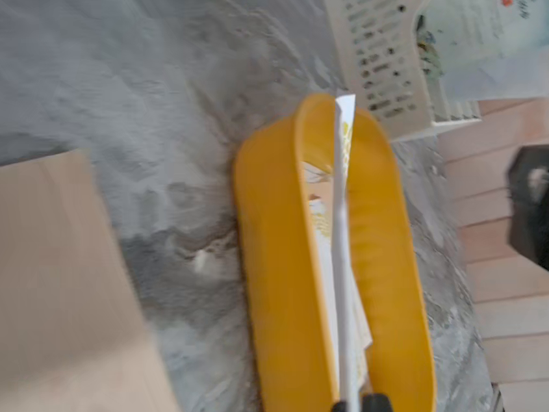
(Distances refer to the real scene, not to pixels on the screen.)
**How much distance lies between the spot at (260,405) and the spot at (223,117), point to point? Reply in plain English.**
distance from the spot at (260,405) to the spot at (223,117) is roughly 176 millimeters

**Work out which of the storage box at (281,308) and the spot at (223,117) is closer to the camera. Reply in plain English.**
Between the storage box at (281,308) and the spot at (223,117), the one that comes first in depth is the storage box at (281,308).

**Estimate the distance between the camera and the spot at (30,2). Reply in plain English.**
The camera sees the spot at (30,2) at a depth of 221 millimeters.

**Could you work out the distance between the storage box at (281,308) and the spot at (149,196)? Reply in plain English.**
The estimated distance from the spot at (149,196) to the storage box at (281,308) is 95 millimeters.

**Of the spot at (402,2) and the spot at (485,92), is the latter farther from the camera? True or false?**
True

